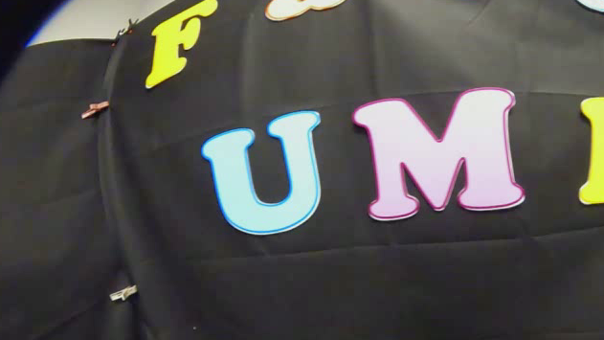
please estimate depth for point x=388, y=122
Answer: ~0.68 m
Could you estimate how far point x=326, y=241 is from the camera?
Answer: ~0.75 m
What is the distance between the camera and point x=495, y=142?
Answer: ~0.59 m
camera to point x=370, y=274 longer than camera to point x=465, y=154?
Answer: yes
